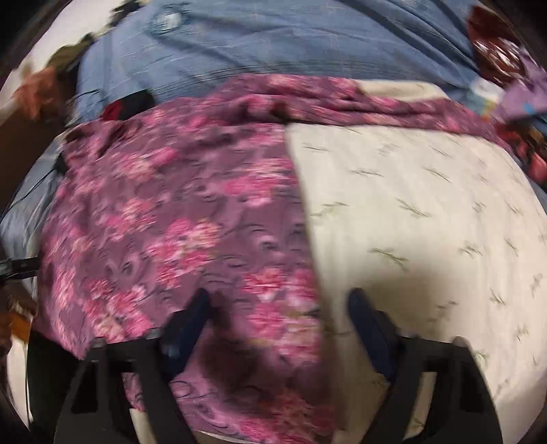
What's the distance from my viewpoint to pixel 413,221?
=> 12.6 centimetres
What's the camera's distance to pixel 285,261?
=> 12.0 centimetres
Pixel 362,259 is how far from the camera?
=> 12.0 centimetres
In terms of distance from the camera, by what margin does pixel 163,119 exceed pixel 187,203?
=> 20.1 centimetres
